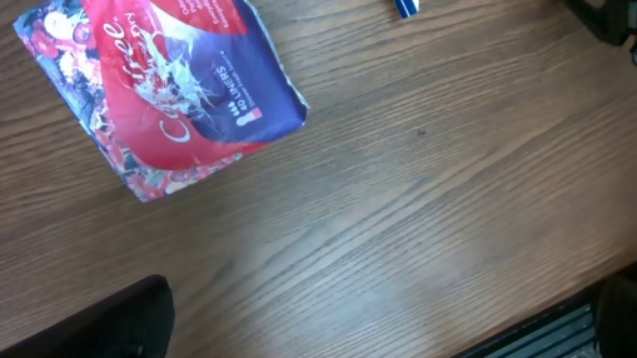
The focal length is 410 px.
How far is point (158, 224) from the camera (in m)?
0.315
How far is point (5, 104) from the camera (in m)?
0.269
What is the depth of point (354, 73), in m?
0.324
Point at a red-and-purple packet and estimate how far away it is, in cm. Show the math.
Pixel: (164, 71)
Edge pixels: (74, 114), (261, 21)
Size in pixels = sqrt((261 - 74)^2 + (114 - 21)^2) = 209 px
Physical size: about 12.2 cm
Depth = focal length * physical size / size in pixels = 410 * 12.2 / 209 = 23.9 cm
